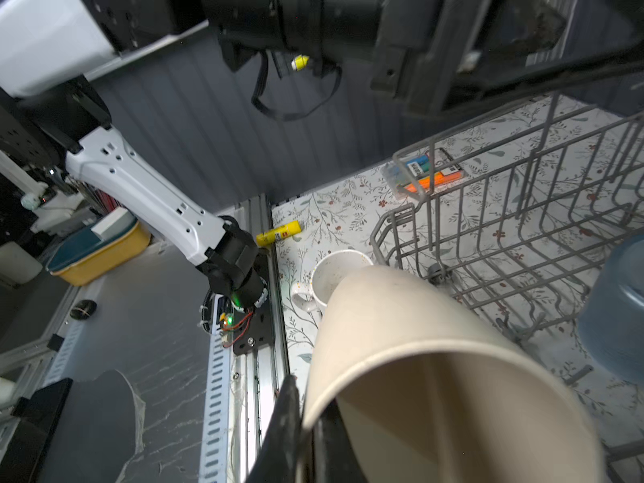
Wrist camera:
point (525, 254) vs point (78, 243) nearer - point (525, 254)
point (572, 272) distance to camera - 371 millimetres
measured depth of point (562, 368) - 322 millimetres
